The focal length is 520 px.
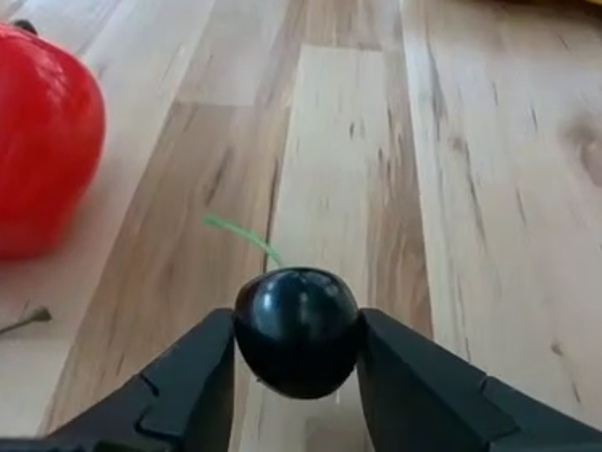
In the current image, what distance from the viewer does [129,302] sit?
5.19 inches

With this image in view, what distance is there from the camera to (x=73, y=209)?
137mm

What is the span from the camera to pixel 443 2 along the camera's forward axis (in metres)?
0.267

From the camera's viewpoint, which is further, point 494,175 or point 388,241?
point 494,175

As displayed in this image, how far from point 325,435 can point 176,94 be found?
0.137 m

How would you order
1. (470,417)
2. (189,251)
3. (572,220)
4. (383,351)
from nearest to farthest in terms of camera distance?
(470,417), (383,351), (189,251), (572,220)

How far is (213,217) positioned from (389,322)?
0.073 m

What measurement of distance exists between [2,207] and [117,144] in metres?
0.065

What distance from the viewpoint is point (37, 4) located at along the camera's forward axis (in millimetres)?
239

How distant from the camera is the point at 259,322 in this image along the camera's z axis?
0.096 meters

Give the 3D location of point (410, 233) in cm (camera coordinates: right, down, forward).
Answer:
(3.2, 0.2, 15.7)

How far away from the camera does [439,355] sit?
0.083m

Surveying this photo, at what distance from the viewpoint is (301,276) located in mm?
101

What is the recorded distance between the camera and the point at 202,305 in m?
0.133

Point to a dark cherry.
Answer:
(296,333)

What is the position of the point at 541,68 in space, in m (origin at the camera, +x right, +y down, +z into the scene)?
(0.099, -0.065, 0.228)

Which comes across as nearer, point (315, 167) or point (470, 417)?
point (470, 417)
